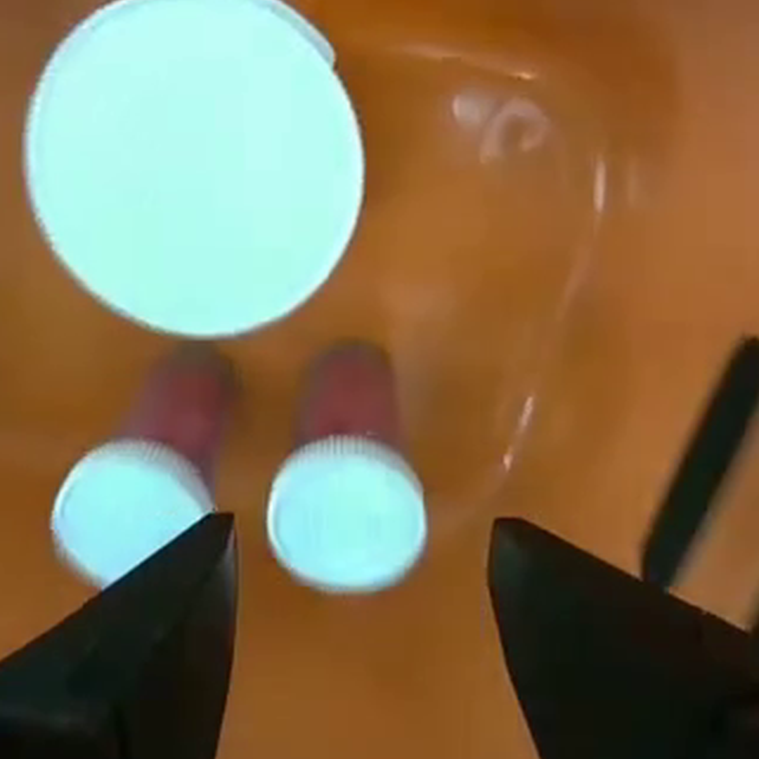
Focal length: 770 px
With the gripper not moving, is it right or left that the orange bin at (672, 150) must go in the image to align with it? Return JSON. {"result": "left"}
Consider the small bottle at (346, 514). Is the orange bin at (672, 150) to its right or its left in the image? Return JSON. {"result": "right"}
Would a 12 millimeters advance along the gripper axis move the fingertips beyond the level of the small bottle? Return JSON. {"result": false}
